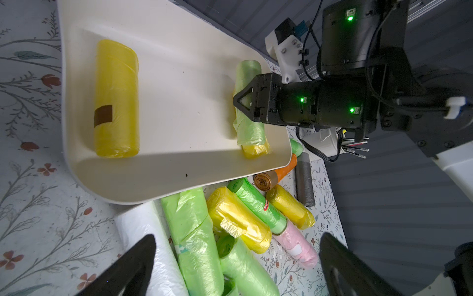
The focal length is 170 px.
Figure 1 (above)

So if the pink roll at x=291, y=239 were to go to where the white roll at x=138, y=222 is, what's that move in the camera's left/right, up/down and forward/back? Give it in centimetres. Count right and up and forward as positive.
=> [-21.7, 10.3, -16.5]
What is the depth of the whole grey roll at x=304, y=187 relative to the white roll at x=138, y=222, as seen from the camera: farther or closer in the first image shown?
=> farther
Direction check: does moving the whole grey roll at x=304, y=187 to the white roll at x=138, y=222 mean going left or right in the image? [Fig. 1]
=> left
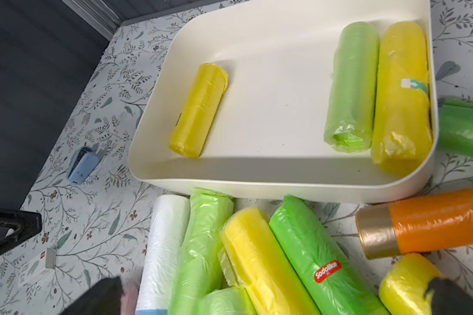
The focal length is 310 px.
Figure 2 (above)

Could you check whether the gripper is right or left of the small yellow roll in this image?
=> right
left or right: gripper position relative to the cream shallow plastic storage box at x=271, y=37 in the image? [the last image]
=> right
